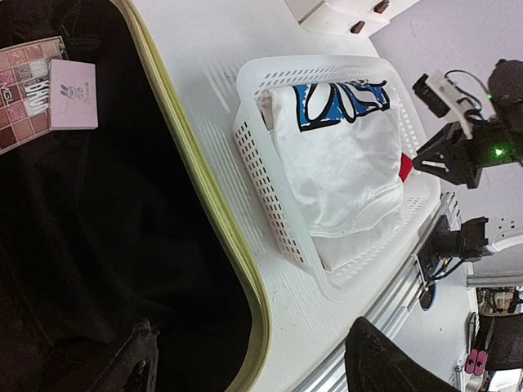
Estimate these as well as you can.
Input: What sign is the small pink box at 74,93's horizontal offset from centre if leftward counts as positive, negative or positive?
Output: Positive.
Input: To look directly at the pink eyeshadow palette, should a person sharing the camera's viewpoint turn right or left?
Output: Left.
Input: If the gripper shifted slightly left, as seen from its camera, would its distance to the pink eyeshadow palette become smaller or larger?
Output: Smaller.
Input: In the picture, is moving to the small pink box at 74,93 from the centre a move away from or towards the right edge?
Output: Away from.
